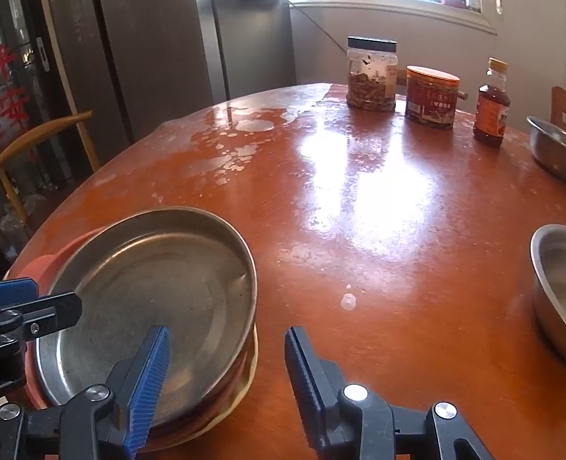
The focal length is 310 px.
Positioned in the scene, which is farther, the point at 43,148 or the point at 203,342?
the point at 43,148

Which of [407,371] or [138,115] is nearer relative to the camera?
[407,371]

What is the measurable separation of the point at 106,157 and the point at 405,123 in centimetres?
136.5

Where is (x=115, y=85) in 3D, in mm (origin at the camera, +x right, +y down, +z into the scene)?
(-640, -600, 1016)

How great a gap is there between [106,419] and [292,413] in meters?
0.11

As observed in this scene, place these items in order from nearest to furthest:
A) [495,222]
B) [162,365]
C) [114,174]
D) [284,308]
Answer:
[162,365], [284,308], [495,222], [114,174]

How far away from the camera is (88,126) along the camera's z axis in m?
1.25

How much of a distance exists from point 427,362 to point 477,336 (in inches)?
1.86

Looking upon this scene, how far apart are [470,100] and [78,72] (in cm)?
174.2

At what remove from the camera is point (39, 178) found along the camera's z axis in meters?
1.28

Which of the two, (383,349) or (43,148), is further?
(43,148)

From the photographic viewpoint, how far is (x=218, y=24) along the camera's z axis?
2.604 ft

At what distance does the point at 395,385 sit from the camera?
0.15 metres

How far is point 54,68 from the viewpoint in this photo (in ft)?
3.58

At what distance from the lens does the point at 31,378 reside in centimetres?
10.7

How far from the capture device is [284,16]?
111.5 cm

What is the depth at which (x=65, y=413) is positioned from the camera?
51 mm

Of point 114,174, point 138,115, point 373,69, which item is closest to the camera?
point 114,174

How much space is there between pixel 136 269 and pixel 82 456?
0.13 m

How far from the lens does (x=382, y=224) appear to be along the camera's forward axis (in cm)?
26.6

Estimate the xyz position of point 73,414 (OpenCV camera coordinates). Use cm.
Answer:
(-4.9, 4.5, 5.2)

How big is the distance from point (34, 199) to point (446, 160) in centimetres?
155.5

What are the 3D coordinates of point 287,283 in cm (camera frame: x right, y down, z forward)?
(0.3, 3.7, 21.4)
